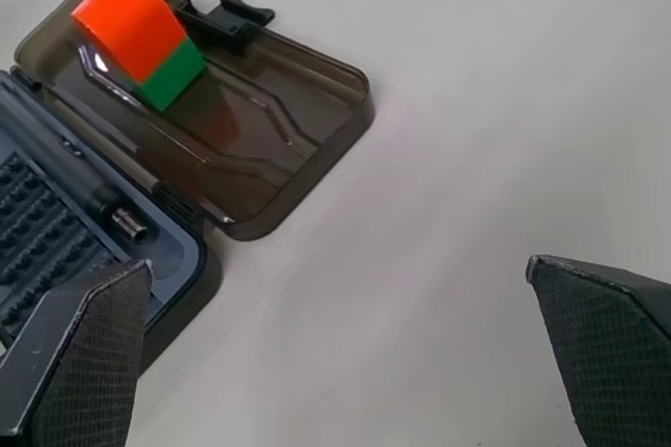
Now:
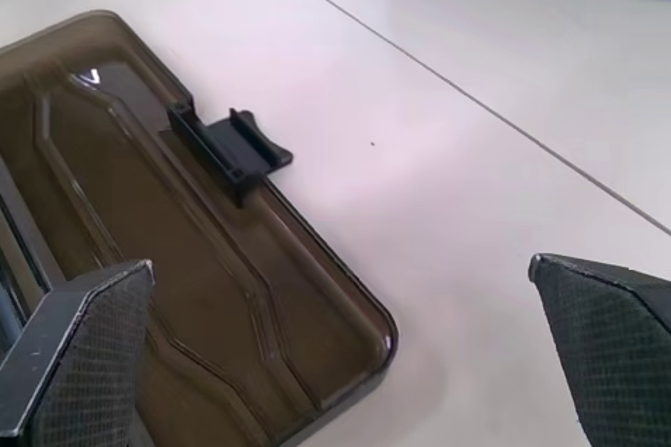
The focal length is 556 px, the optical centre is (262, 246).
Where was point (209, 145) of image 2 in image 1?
[211, 24]
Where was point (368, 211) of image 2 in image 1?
[342, 30]
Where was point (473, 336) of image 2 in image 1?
[436, 80]
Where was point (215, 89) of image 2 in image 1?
out of view
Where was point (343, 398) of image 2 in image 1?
[345, 144]
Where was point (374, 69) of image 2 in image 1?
out of view
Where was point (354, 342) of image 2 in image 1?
[345, 108]
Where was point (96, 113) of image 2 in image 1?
hidden
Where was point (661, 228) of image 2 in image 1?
out of view
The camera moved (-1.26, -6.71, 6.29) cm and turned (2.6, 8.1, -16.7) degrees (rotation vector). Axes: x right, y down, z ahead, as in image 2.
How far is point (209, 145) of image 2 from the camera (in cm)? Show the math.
Same point in image 1: (211, 24)
Lens distortion: small
With the camera's turn undone = (211, 24) rotated by (-2.6, -8.1, 16.7) degrees = (196, 33)
Shift in y = 33 - 145 = -112 px
Pixels from centre = 33 - 246 = -213 px
Depth = (focal length * move down - pixels from centre * move ahead) / shift = (556 * (-6.71) - (-213) * 6.29) / (-112) = (-3730.76 - (-1339.77)) / (-112) = -2390.99 / (-112) = 21.3 cm
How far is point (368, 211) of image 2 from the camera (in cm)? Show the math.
Same point in image 1: (342, 30)
Lens distortion: small
With the camera's turn undone = (342, 30) rotated by (-2.6, -8.1, 16.7) degrees = (316, 81)
Shift in y = 81 - 211 = -130 px
Pixels from centre = 81 - 246 = -165 px
Depth = (focal length * move down - pixels from centre * move ahead) / shift = (556 * (-6.71) - (-165) * 6.29) / (-130) = (-3730.76 - (-1037.85)) / (-130) = -2692.91 / (-130) = 20.7 cm
